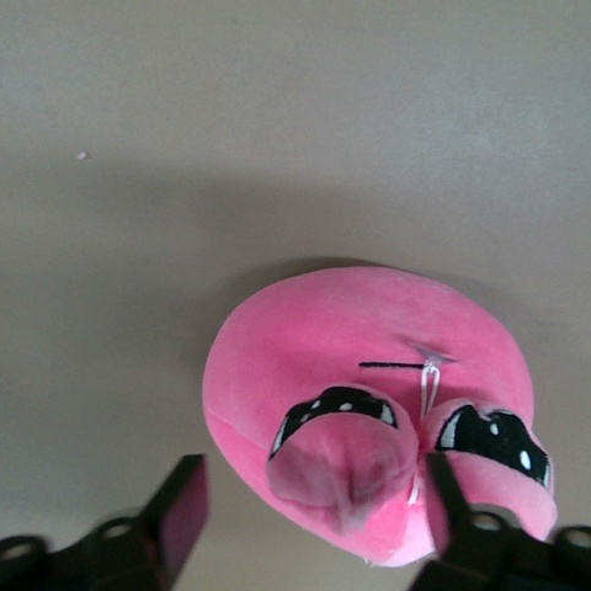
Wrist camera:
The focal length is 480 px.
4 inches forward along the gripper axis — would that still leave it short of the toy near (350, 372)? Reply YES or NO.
NO

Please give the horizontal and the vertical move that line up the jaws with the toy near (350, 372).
right 0.5 inches and up 0.9 inches

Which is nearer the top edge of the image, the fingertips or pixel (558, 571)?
the fingertips

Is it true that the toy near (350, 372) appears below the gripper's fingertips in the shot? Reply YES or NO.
NO

